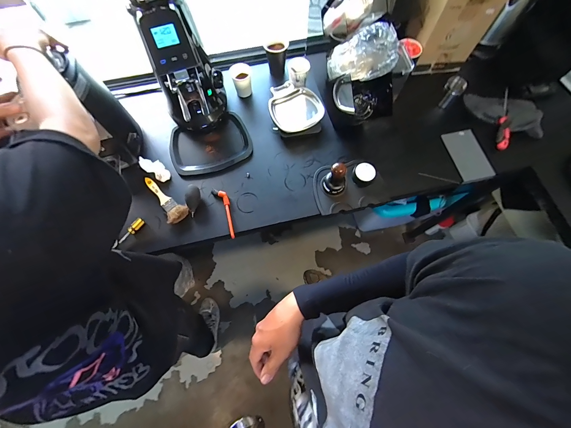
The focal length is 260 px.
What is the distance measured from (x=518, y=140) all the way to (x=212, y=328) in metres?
1.520

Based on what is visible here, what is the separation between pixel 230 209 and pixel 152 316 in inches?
12.60

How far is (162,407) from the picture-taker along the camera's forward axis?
4.458 ft

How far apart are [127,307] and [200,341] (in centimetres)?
77.9

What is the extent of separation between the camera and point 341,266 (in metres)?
1.636

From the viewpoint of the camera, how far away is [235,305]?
1.511 metres

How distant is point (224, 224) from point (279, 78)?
1.881ft

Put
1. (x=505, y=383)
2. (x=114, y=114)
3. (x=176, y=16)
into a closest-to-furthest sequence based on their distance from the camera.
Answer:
(x=505, y=383) < (x=176, y=16) < (x=114, y=114)

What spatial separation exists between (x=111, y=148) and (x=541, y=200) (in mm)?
1301

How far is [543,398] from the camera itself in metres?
0.137

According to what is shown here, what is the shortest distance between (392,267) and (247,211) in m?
0.437

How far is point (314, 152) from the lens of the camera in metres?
0.803

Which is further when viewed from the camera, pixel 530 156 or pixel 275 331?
pixel 530 156

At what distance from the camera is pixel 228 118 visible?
87.1 cm

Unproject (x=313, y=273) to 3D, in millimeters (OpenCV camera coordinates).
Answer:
(165, 353, 1558)

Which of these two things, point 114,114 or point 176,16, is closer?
point 176,16

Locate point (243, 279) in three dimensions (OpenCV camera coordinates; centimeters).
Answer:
(-25.5, 40.0, 159.8)

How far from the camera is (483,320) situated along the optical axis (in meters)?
0.177

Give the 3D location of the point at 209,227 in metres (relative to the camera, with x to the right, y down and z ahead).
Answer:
(-0.208, 0.036, 0.712)

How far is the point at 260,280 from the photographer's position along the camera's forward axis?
1590 millimetres

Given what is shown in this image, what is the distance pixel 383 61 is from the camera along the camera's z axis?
2.105ft

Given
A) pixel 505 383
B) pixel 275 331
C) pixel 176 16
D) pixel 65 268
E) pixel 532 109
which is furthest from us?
pixel 532 109

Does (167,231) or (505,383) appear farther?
(167,231)
